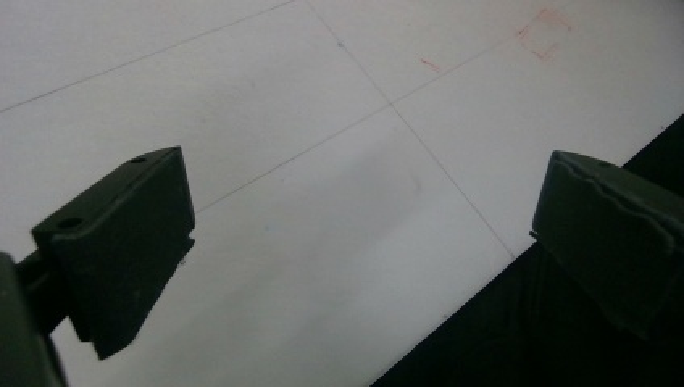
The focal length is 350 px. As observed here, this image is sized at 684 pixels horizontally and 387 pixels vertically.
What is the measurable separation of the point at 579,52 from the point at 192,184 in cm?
26.8

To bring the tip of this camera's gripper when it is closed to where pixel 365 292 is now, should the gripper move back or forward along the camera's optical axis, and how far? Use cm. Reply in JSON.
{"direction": "forward", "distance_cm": 5.6}

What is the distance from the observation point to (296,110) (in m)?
0.192

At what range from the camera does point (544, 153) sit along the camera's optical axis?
208mm

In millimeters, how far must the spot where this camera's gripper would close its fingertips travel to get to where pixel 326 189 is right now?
72

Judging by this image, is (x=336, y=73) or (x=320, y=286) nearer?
(x=320, y=286)

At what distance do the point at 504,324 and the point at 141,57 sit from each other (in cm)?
23.3

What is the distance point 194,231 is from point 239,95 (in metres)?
0.077

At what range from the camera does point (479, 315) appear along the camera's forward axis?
0.549 feet

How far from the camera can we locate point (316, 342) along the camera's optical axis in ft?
0.501

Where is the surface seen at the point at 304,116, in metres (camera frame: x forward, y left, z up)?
(0.191, 0.021, 0.042)

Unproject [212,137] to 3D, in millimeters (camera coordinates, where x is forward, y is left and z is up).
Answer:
(179, 66, 29)

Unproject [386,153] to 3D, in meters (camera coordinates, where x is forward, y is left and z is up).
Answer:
(0.191, -0.024, 0.022)

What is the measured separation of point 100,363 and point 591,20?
14.27 inches

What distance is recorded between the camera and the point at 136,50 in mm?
190

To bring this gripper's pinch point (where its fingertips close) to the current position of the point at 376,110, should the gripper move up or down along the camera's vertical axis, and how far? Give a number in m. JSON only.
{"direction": "up", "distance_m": 0.043}

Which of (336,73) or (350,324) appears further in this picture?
(336,73)

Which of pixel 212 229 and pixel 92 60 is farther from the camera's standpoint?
pixel 92 60

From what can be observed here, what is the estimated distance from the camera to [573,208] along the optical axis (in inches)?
3.05

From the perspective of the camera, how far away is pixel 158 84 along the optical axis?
0.184 meters

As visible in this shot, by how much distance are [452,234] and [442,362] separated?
0.199 feet

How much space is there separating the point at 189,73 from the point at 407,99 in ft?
0.404

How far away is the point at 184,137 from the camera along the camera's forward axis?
0.578 feet

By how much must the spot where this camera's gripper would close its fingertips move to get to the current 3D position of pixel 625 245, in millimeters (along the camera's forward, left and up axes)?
(-42, -49, -15)

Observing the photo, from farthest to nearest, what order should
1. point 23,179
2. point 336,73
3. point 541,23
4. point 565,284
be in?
point 541,23 > point 336,73 > point 565,284 > point 23,179

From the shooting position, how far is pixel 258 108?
189 mm

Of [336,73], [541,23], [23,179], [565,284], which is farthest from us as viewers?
[541,23]
